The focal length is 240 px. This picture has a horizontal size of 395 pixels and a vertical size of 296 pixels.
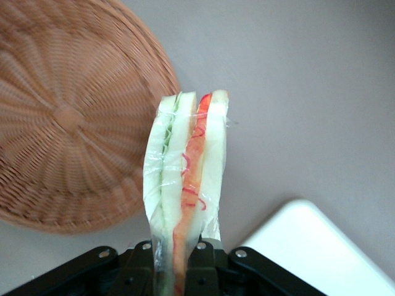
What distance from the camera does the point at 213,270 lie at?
0.093m

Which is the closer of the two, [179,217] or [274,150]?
[179,217]

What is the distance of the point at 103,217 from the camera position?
306mm

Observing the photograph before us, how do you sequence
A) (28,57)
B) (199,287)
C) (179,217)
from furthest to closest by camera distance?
(28,57) → (179,217) → (199,287)

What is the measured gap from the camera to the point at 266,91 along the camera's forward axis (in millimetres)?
324

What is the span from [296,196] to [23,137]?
0.391 m

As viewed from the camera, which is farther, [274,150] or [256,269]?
[274,150]

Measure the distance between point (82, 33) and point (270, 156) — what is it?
0.293 metres

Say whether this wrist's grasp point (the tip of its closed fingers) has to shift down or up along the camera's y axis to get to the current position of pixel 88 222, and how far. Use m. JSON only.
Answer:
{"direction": "down", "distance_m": 0.039}

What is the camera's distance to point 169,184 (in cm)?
13.4

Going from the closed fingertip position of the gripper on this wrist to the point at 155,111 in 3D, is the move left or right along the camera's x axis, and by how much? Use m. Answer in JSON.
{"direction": "left", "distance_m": 0.046}

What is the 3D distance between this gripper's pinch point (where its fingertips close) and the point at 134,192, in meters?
0.164

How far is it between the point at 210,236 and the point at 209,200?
1.9 centimetres

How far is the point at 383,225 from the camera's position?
1.243 feet

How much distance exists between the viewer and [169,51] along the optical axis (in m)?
0.307

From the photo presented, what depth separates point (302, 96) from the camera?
32.8 cm

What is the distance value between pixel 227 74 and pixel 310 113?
0.425 ft

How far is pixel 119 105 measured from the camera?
0.312m

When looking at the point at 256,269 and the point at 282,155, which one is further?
the point at 282,155

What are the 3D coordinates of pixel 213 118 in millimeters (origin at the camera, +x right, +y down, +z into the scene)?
(9, -20, 149)

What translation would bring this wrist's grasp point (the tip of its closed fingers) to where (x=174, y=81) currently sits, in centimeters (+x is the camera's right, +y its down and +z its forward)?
(-1.5, -13.1, 10.8)

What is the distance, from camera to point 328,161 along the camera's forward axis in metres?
0.351

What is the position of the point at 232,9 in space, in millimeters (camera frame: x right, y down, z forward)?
(42, -179, 300)

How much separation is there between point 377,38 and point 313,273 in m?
0.362

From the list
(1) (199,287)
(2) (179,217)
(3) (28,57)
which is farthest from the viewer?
(3) (28,57)

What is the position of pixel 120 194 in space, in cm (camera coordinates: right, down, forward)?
(-10.6, 5.8, 32.2)

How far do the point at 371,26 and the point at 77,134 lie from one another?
411 millimetres
